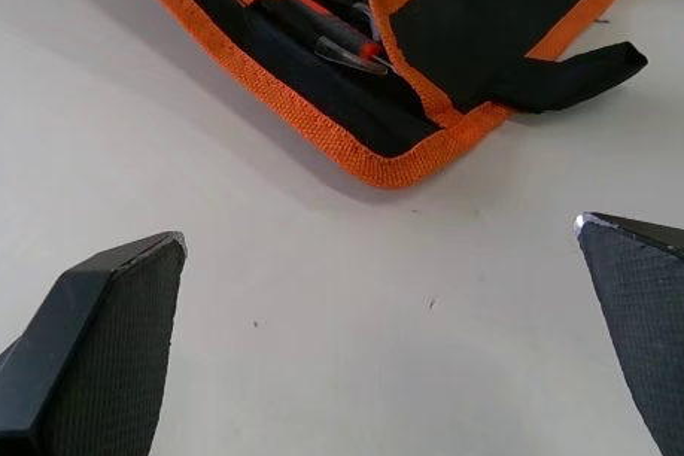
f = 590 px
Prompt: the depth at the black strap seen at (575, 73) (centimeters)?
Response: approx. 19.5 cm

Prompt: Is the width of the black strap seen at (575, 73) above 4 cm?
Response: no

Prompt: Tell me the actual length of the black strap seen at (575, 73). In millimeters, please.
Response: approx. 54 mm

